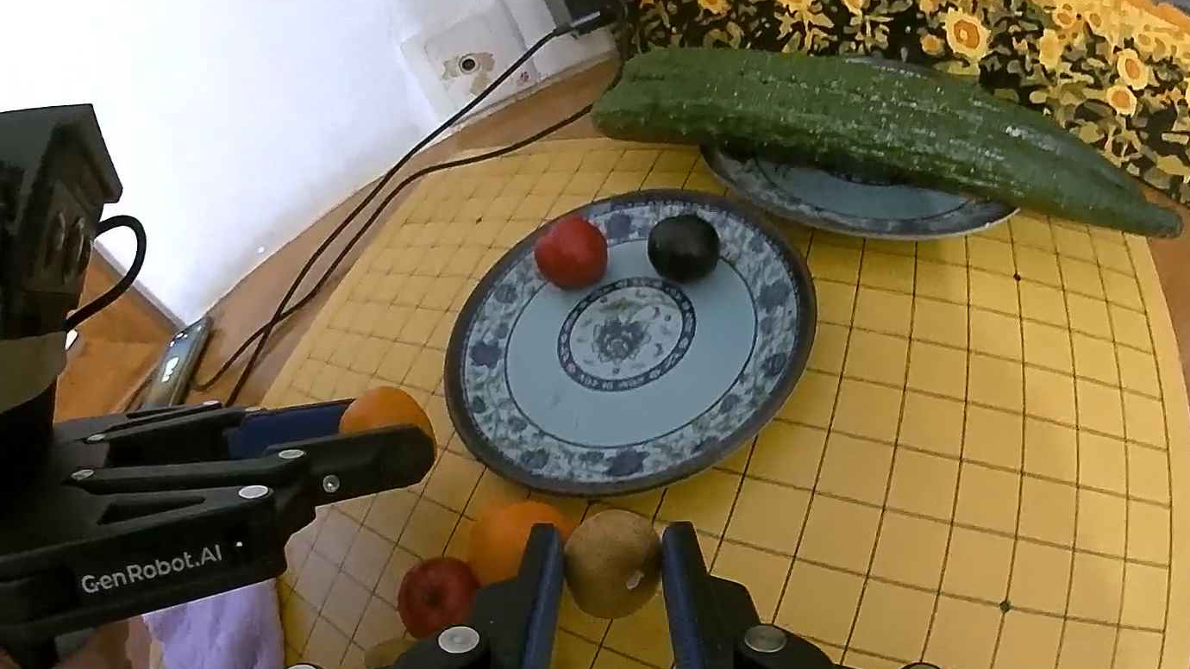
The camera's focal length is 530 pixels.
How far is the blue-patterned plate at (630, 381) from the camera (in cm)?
20.2
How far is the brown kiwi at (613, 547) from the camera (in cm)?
13.1
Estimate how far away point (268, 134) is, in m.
0.327
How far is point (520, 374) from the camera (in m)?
0.213
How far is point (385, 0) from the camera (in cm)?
29.0
